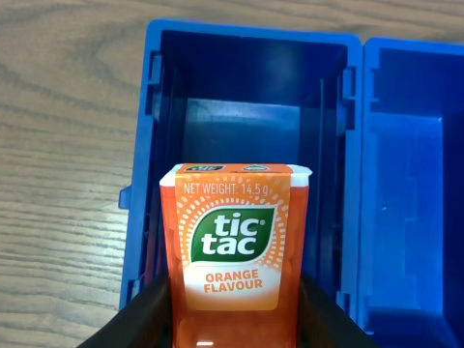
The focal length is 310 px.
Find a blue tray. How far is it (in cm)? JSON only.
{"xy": [407, 117], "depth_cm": 22.0}
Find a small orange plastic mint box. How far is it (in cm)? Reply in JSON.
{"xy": [233, 204], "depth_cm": 8.2}
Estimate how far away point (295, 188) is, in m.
0.081
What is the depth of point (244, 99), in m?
0.215
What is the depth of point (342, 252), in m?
0.130
